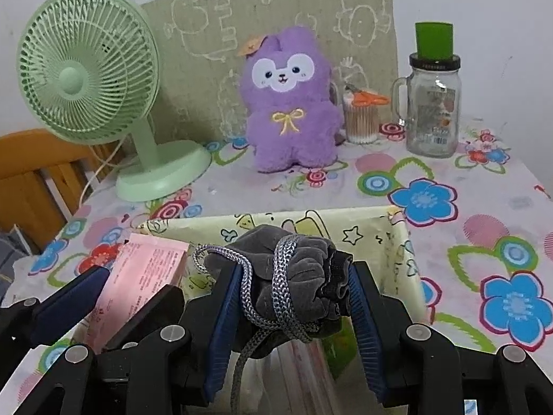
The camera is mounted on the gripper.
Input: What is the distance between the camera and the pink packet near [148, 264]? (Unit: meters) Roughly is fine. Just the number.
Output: 0.15
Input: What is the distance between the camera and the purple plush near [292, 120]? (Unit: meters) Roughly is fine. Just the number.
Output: 0.44
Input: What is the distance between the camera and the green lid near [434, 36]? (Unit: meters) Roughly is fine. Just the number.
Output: 0.36
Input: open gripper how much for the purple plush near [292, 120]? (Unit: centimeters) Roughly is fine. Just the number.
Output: 12
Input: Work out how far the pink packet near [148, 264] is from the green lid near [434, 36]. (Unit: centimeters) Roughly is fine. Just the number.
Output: 40
